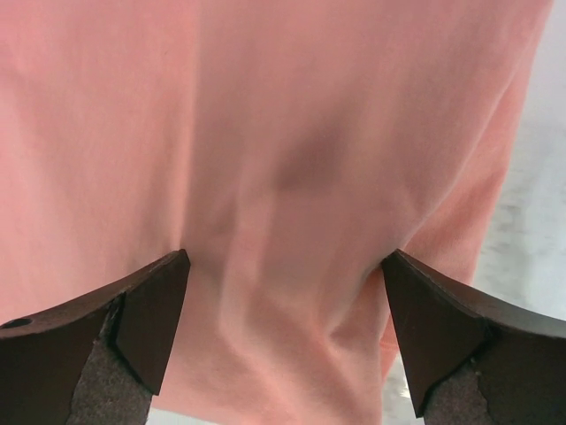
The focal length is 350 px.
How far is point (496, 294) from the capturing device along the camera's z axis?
0.495 ft

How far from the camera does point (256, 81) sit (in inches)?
5.19

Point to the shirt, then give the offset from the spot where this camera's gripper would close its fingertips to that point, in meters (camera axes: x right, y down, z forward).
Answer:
(283,134), offset (0.000, -0.050, -0.014)

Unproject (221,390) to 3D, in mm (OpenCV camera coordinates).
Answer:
(-32, 87, 168)

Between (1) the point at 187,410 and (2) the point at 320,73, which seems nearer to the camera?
(2) the point at 320,73

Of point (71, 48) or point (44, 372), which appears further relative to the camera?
point (71, 48)

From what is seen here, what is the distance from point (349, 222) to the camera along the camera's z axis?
13.9cm

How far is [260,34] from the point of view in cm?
12.7

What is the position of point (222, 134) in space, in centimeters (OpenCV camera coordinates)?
(-2.6, -3.2, 13.8)

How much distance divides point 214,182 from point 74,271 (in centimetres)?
8.4

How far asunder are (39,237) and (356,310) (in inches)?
5.93

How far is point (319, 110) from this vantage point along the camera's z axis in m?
0.132

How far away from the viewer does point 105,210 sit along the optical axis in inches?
6.00

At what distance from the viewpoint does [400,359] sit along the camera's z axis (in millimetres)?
166

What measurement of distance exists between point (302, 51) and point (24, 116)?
0.121 m

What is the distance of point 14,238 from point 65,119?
0.219ft

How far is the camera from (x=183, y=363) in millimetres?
168

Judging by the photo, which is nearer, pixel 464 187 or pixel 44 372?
pixel 44 372
